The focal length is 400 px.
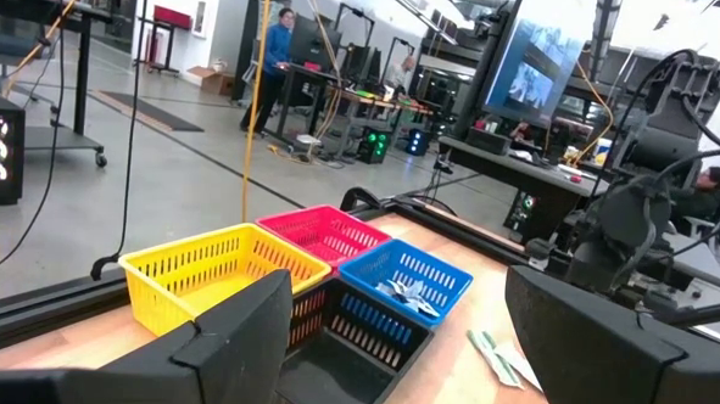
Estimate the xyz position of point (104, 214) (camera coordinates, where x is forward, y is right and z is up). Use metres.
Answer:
(1.906, -1.246, -0.062)

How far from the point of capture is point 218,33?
4672 millimetres

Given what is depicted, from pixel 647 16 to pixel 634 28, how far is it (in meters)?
0.115

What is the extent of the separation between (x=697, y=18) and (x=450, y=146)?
11.339 ft

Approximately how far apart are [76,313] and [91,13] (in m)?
2.358

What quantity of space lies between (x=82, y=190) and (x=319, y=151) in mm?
2255

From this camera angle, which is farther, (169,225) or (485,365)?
(169,225)

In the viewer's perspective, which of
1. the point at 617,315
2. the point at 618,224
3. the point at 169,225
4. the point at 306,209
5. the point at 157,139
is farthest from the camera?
the point at 157,139

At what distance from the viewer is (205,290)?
374 millimetres

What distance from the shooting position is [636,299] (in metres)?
0.488

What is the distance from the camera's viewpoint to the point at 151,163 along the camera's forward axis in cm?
264.0

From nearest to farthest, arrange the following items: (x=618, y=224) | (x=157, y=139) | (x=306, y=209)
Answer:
1. (x=618, y=224)
2. (x=306, y=209)
3. (x=157, y=139)

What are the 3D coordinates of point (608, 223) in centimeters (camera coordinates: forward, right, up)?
(42.3, 26.9, -2.3)

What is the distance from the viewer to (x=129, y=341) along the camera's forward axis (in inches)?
11.72

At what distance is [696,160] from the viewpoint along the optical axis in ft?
1.456

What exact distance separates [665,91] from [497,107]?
657 mm

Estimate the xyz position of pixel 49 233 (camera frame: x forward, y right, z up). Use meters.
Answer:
(1.645, -1.311, -0.131)

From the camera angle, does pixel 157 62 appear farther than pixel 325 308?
Yes

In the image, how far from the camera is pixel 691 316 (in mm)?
612

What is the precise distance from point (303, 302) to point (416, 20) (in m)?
4.448

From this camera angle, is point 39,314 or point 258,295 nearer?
point 258,295

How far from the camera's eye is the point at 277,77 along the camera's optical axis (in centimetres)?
359.0

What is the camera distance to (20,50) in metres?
2.190
